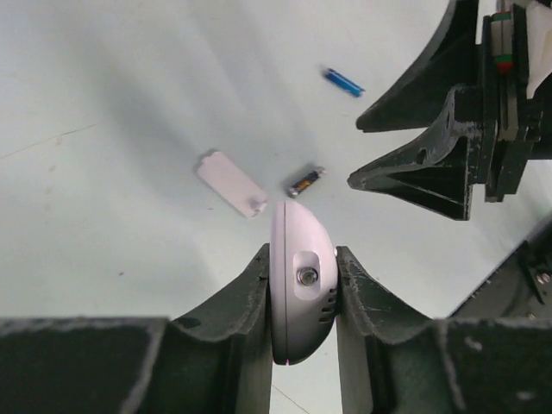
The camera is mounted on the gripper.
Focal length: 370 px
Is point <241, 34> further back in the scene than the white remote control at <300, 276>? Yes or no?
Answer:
Yes
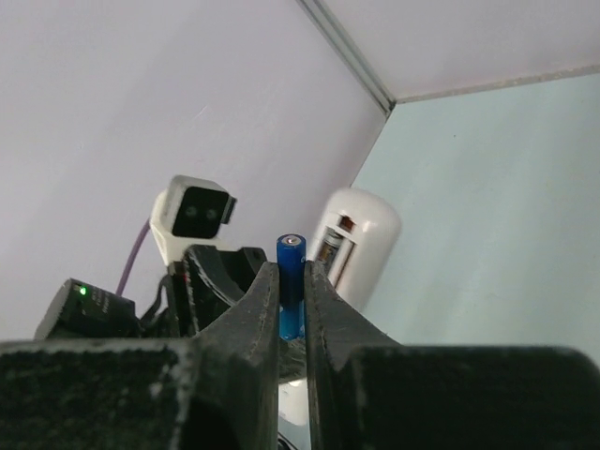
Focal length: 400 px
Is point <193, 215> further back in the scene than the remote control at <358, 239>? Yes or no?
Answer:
Yes
